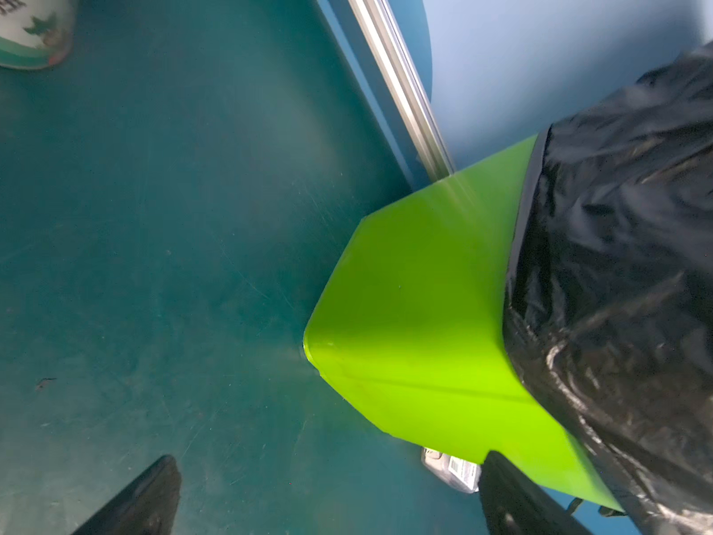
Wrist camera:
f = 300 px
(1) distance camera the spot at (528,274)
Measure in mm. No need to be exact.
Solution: The depth is 193 mm.
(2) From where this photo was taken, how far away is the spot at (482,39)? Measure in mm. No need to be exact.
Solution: Roughly 393 mm.
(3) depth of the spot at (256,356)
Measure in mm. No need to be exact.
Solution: I'd estimate 279 mm.
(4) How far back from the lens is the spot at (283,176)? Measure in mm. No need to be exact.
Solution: Maybe 341 mm.
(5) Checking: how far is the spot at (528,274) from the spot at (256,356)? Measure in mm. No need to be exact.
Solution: ~232 mm
